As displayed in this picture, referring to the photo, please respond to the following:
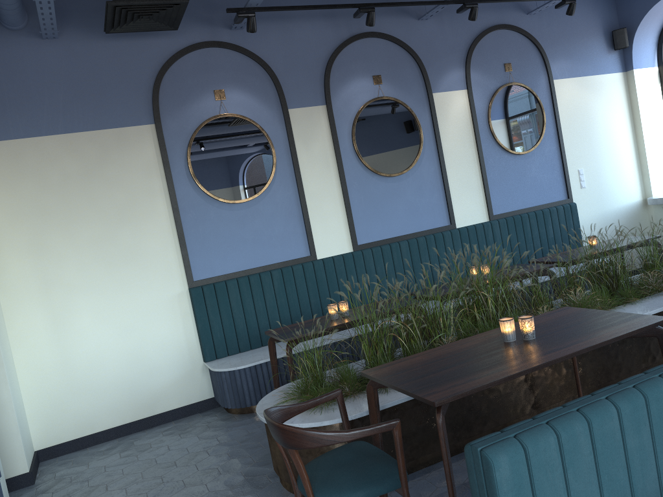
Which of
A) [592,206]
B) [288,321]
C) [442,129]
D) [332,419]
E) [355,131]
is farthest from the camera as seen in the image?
[592,206]

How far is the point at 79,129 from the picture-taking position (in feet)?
16.3

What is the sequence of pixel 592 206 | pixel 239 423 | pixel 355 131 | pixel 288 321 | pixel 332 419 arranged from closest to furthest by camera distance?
pixel 332 419
pixel 239 423
pixel 288 321
pixel 355 131
pixel 592 206

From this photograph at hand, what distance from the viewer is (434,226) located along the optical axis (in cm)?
637

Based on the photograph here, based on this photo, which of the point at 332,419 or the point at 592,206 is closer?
the point at 332,419

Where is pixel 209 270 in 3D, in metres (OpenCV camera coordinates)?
(-1.14, 0.21, 5.38)

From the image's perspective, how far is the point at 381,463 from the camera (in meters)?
2.51

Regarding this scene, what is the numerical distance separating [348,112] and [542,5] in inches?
110

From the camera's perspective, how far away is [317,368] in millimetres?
3595

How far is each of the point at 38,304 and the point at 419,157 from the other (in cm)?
399

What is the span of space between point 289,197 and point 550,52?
3904 millimetres

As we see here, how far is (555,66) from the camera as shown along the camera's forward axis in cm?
710

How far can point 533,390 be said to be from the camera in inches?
147

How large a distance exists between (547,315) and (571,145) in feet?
14.6

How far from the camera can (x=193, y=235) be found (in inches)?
210

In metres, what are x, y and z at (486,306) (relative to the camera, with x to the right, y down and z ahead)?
(1.12, 0.42, 4.14)

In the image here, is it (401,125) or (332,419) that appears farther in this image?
(401,125)

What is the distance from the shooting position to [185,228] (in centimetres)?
531

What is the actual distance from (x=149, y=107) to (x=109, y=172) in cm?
70

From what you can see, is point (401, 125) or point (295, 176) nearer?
point (295, 176)

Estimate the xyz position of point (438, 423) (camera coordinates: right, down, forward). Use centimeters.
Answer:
(44, 73, 238)

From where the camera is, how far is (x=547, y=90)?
23.1 feet

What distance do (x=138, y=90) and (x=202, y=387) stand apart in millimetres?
2773
